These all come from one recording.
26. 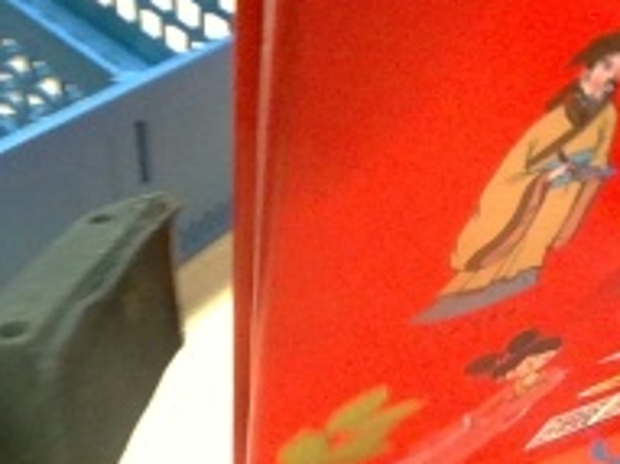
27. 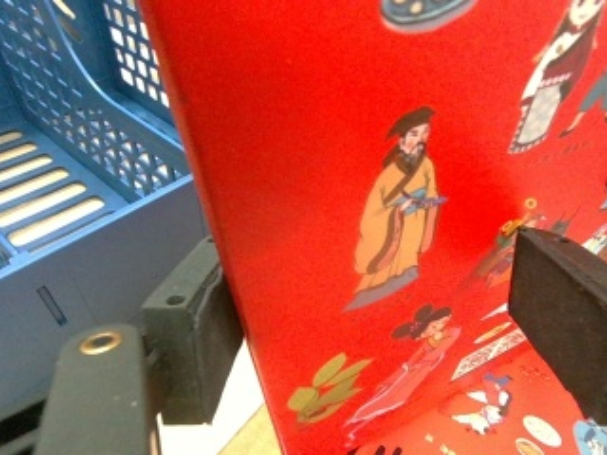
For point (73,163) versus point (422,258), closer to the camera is point (422,258).
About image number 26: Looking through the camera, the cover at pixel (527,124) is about 3.4 inches away.
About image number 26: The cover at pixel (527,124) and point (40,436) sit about 2.5 inches from each other.
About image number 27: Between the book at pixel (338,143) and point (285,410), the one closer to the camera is the book at pixel (338,143).
